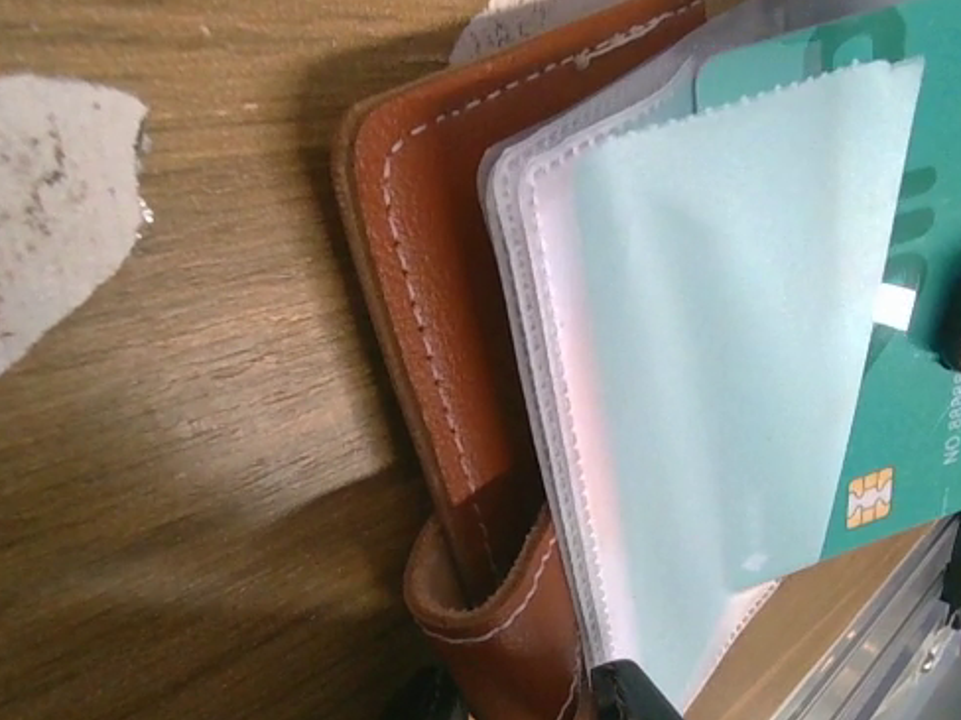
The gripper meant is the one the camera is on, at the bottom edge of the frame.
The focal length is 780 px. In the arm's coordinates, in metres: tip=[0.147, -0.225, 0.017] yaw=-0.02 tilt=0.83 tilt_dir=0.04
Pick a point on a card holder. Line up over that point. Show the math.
Card holder: pixel (489, 600)
Going straight down, the gripper lands at: (529, 709)
Gap right in the image ≈ -0.009 m
Gap up in the image ≈ 0.023 m
Image right, in the arm's axes = (cos(yaw), sin(yaw)) = (cos(-0.02), sin(-0.02)) = (1.000, -0.020)
Image up, in the arm's axes = (-sin(yaw), cos(yaw)) = (0.020, 1.000)
Move = gap right · image right + gap up · image up = -0.009 · (1.000, -0.020) + 0.023 · (0.020, 1.000) = (-0.009, 0.023) m
Goal = tip + move = (0.147, -0.225) + (-0.009, 0.023) = (0.138, -0.202) m
Distance to move = √((-0.009)² + 0.023²) = 0.025 m
Lined up already (within 0.02 m)? 0.025 ≥ 0.02, so no
